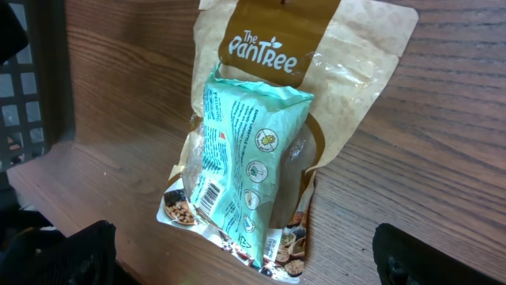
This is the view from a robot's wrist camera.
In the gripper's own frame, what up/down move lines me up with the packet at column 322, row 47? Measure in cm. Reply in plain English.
Move 5.9 cm up.
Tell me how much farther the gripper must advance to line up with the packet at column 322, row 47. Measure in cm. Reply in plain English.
8.9 cm ahead.
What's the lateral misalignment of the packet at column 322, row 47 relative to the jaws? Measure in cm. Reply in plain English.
4.2 cm right, roughly.
